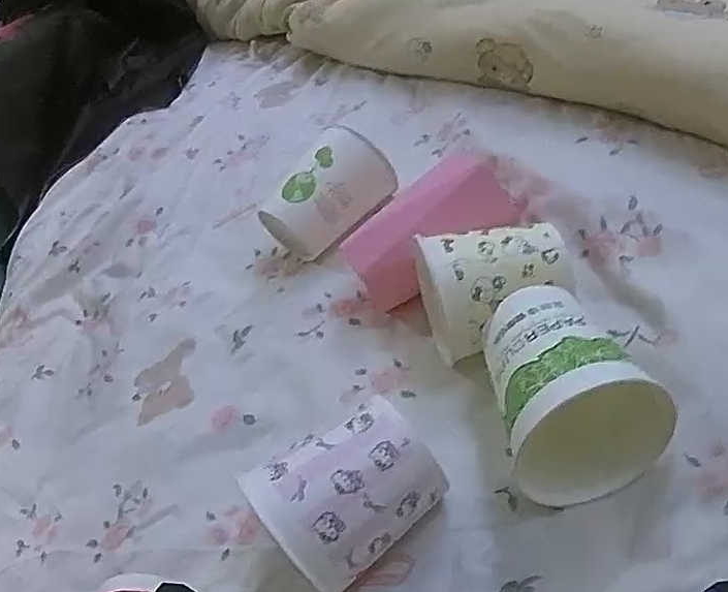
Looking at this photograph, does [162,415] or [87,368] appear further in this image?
[87,368]

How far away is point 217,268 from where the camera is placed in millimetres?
479

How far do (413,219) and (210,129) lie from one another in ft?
1.246

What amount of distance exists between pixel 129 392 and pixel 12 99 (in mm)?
523

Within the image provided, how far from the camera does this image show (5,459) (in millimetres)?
407

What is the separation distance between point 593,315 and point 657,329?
35 millimetres

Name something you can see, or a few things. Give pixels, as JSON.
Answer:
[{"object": "pink box", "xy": [435, 228]}]

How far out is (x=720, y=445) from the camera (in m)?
0.235

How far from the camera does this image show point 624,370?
22.2 centimetres

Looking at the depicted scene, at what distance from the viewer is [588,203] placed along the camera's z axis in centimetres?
35.6

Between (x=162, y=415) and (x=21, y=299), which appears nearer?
(x=162, y=415)

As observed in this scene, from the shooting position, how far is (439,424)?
1.005 feet

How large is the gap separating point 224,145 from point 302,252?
23.5 centimetres

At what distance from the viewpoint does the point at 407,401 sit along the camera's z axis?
1.059ft

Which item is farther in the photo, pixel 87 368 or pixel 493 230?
pixel 87 368

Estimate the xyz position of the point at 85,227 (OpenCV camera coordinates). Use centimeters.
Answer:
(-28.3, -7.8, 60.4)

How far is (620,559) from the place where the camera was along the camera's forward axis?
0.739 ft

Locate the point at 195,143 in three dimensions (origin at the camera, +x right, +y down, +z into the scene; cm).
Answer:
(-17.7, -16.3, 63.9)
